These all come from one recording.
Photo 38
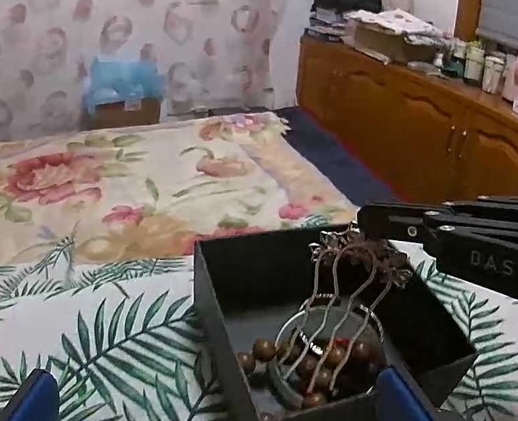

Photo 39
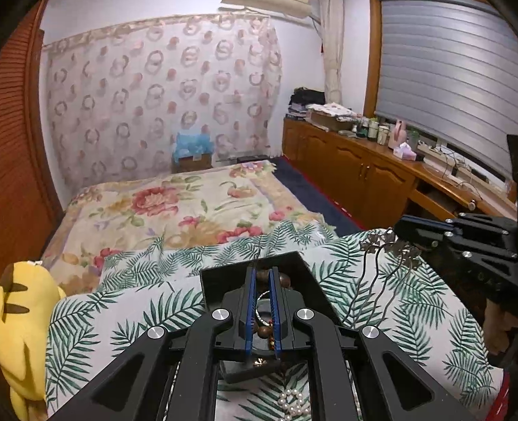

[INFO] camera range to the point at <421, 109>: 1.16 m
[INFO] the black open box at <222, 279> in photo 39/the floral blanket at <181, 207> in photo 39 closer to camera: the black open box
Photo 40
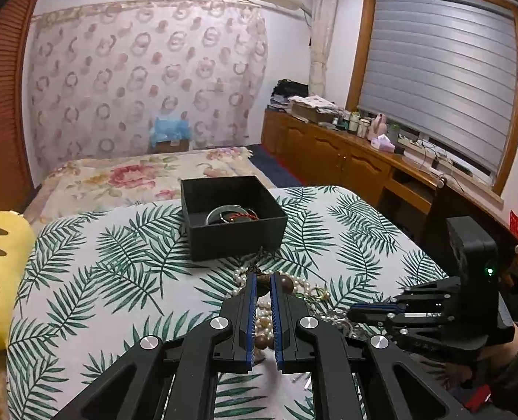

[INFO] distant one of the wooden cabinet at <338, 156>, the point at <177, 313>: the wooden cabinet at <338, 156>
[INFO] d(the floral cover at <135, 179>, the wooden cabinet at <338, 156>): 1.36 m
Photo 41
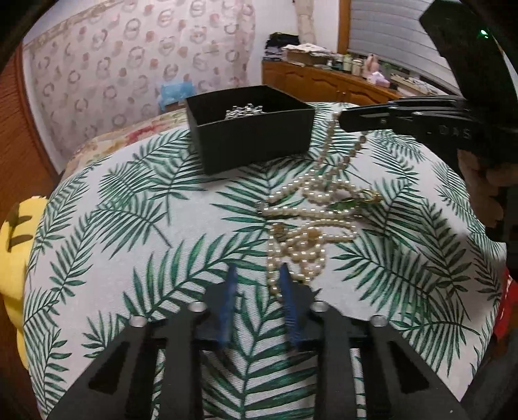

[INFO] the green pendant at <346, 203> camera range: 0.17 m
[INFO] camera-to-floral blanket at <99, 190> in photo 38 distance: 0.98 m
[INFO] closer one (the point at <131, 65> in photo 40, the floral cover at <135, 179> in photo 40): the floral cover at <135, 179> in photo 40
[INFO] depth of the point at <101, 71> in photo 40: 1.31 m
